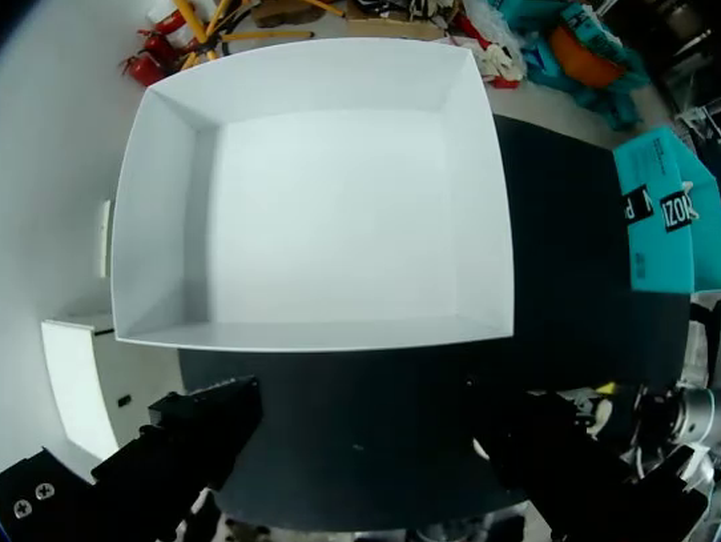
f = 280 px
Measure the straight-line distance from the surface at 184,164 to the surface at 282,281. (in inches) Just about 9.0in.
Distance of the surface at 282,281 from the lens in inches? That's 13.4in.
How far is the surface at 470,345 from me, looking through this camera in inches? 13.5in or so.
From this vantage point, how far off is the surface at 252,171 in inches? It's roughly 13.6in from the lens.
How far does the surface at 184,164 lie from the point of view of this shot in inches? I'd say 12.8in.
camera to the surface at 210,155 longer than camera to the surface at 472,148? Yes.
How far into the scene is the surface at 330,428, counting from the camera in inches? Roughly 13.2in from the viewpoint.
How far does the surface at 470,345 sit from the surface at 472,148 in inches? Straight line: 9.6in.
